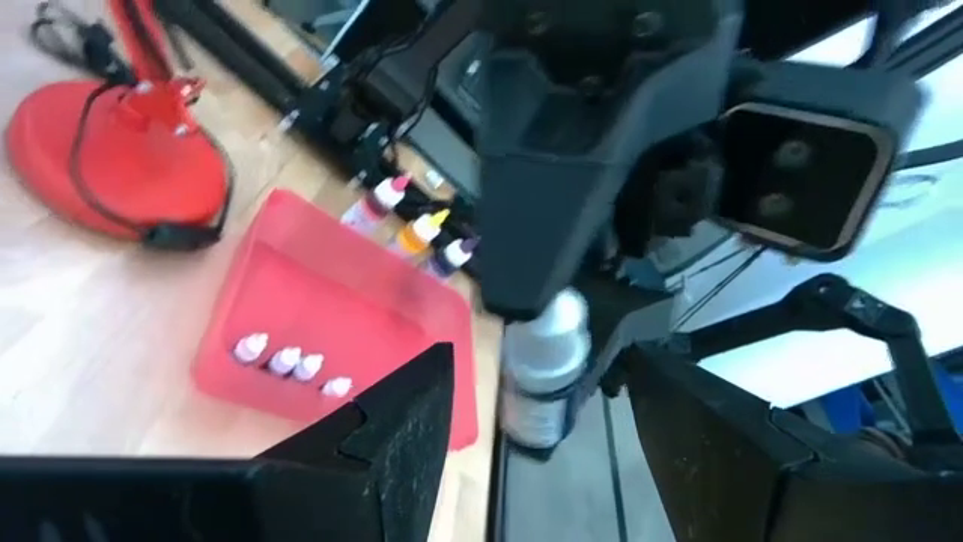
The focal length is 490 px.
**How far off is the bottle at 546,344 from whoever took this picture?
[1] 1 centimeter [2] 10 centimeters [3] 4 centimeters [4] 2 centimeters**
2

**Please estimate the fingertips' distance from the cap at 388,190.
[1] 66 centimeters [2] 29 centimeters [3] 44 centimeters**
3

**For the fingers to point straight at the bottle at 546,344, how much horizontal and vertical travel is needed? A rough figure will do.**
0 centimeters to the right, 1 centimeter up

